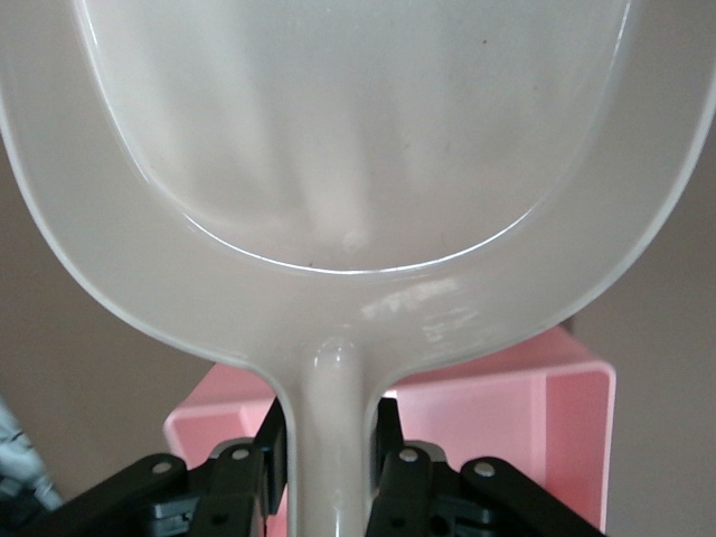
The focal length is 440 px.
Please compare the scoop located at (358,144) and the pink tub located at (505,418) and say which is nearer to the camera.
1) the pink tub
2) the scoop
2
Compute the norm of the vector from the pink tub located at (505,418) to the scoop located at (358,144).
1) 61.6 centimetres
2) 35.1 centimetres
2
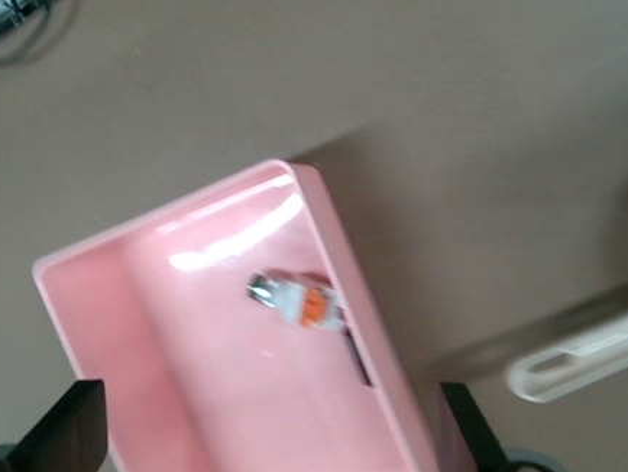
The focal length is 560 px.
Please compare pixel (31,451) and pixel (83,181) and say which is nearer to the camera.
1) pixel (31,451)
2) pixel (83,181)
1
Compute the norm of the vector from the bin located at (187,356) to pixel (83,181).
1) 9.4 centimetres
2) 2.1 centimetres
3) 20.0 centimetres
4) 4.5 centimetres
3
